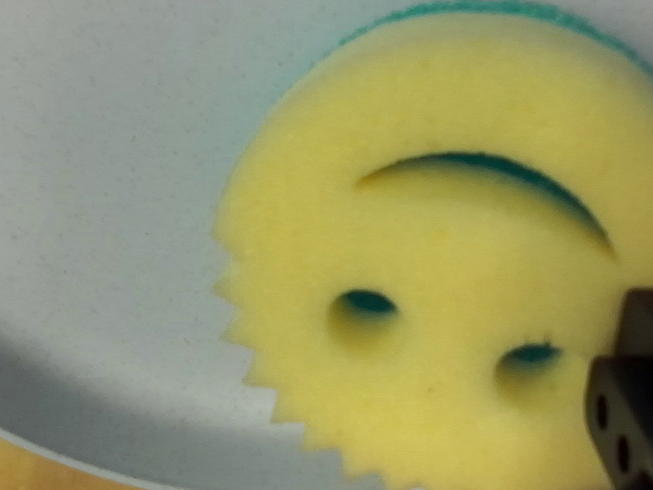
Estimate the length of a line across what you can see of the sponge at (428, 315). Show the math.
True span ≈ 10.0 cm
Endpoints: (350, 474), (569, 29)
Apparent span = √((569 − 350)² + (474 − 29)²) = 496 px
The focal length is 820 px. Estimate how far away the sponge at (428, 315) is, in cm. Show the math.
Depth = focal length × true span ÷ apparent span = 820 × 10.0 ÷ 496 = 16.5 cm
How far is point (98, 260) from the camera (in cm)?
20.0
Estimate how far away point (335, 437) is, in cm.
18.2
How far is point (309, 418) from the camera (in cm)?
18.1
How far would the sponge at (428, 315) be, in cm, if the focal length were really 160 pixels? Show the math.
Depth = focal length × true span ÷ apparent span = 160 × 10.0 ÷ 496 = 3.2 cm
